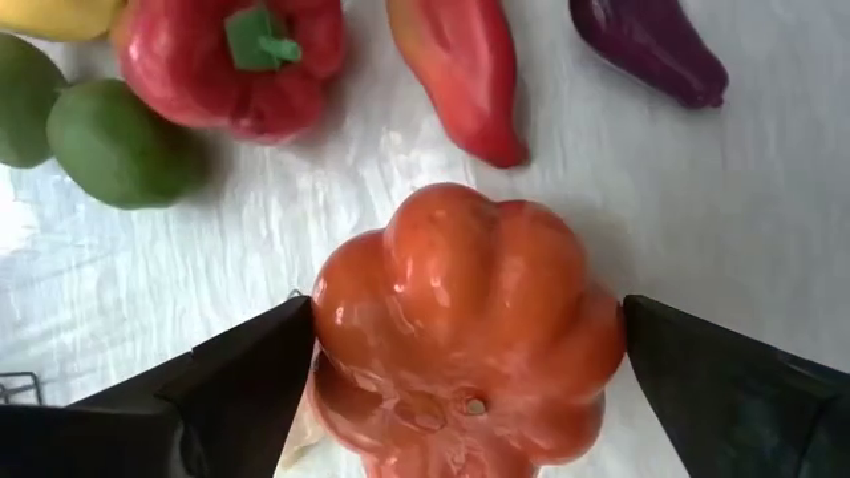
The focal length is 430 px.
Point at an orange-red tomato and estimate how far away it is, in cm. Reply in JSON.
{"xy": [470, 324], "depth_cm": 8.6}
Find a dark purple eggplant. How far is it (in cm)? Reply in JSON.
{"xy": [639, 32], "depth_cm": 12.0}
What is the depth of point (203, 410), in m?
0.06
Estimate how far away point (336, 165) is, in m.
0.17
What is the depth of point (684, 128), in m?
0.13
